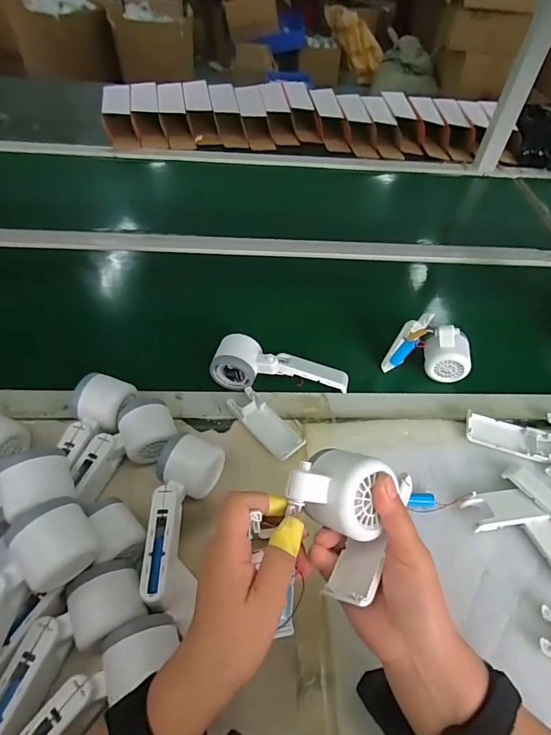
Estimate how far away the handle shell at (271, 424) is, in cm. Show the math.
Endpoints: (231, 399), (290, 457)
True span ≈ 10.4 cm
Span in the image = √((290 - 231)² + (457 - 399)²) = 83 px
Focal length ≈ 420 px
Depth = focal length · true span / span in the image = 420 · 10.4 / 83 = 52.6 cm
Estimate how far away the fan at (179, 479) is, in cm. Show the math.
Endpoints: (207, 441), (142, 599)
True span ≈ 17.5 cm
Span in the image = √((207 - 142)² + (599 - 441)²) = 171 px
Depth = focal length · true span / span in the image = 420 · 17.5 / 171 = 43.0 cm
